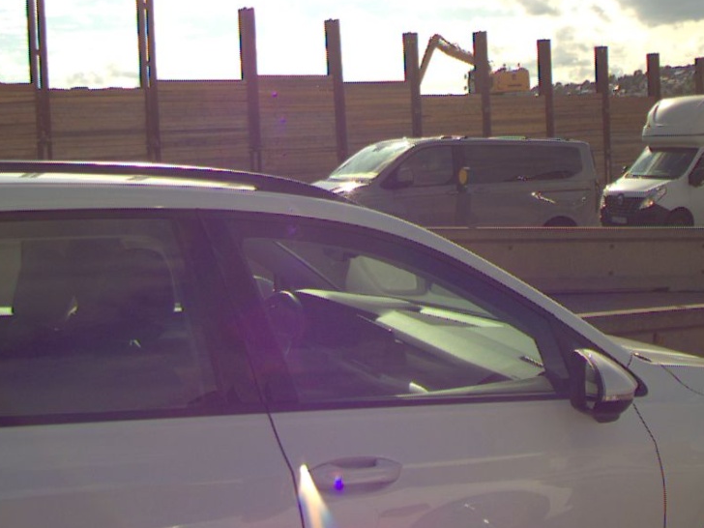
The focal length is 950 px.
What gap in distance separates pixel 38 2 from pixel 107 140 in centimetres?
384

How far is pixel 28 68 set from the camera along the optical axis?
76.4ft

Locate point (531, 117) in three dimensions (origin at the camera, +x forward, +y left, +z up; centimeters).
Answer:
(3416, -636, 505)

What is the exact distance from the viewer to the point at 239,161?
89.1 ft

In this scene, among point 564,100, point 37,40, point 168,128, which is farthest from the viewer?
point 564,100

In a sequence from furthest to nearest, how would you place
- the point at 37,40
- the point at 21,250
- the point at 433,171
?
the point at 37,40 → the point at 433,171 → the point at 21,250

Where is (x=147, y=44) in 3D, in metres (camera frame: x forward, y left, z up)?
(24.97, 5.53, 5.69)

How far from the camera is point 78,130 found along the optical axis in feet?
79.3

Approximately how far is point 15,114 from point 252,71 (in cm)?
706

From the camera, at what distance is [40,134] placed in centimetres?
2351

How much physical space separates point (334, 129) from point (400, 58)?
145 inches

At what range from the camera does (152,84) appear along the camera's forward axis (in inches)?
995

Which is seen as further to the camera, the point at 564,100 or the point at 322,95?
the point at 564,100

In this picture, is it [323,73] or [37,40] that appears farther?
[323,73]

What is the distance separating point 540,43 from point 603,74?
11.8ft

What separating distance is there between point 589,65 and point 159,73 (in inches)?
708

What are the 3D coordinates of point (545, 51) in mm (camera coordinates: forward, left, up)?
(34356, -6936, 7358)

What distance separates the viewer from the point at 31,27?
23.3m

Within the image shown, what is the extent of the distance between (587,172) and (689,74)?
27.6 m

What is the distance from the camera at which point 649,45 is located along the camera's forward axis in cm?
3797

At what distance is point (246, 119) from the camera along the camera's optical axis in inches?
1071

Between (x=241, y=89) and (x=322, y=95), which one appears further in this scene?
(x=322, y=95)

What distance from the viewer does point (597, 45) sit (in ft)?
118
